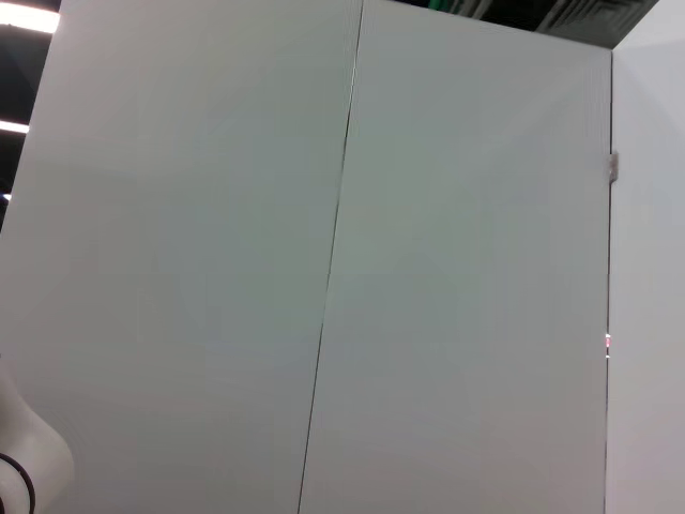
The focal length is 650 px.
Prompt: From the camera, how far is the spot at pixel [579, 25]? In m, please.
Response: It's roughly 3.242 metres from the lens.

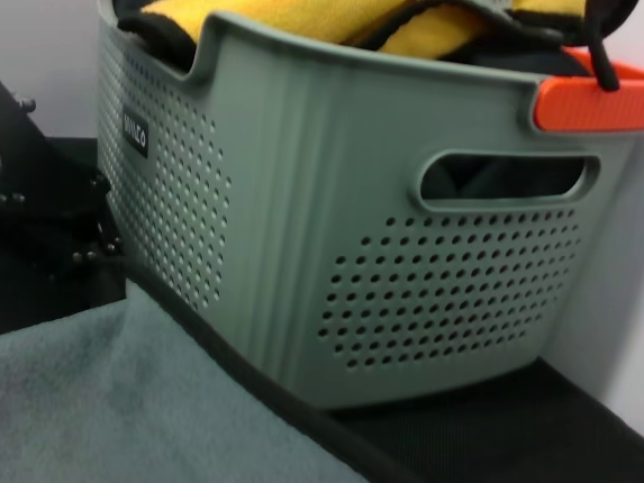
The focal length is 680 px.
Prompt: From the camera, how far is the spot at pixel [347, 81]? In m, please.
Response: It's roughly 0.260 metres from the lens.

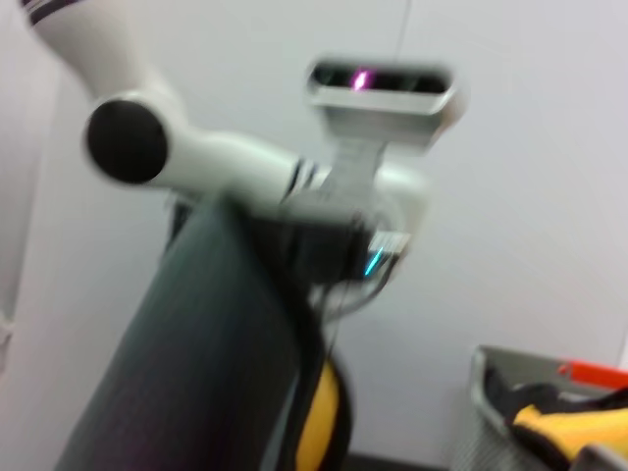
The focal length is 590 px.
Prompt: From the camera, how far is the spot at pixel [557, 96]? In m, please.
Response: It's roughly 0.774 metres from the lens.

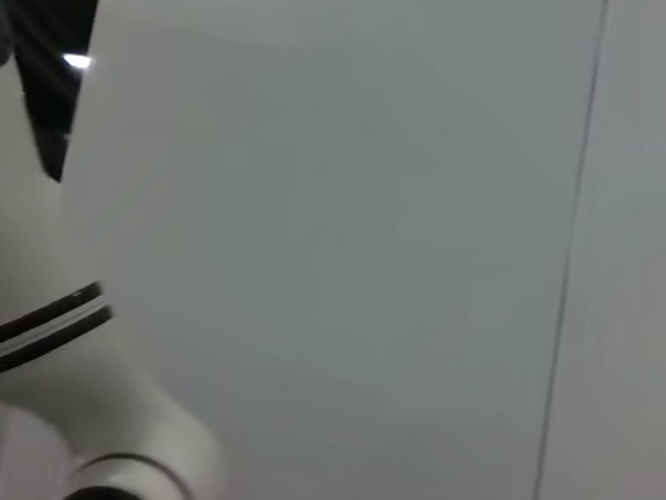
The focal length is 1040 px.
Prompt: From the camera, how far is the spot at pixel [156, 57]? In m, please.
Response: It's roughly 0.838 metres from the lens.

